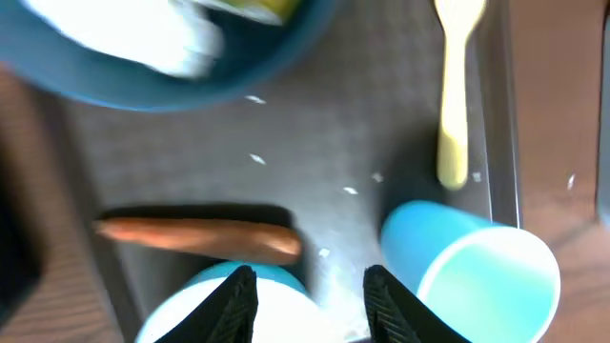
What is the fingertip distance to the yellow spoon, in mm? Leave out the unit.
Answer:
168
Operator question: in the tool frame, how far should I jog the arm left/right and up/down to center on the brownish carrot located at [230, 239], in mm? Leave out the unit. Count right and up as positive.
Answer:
[-48, -52]
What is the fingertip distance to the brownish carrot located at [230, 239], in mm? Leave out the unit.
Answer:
111
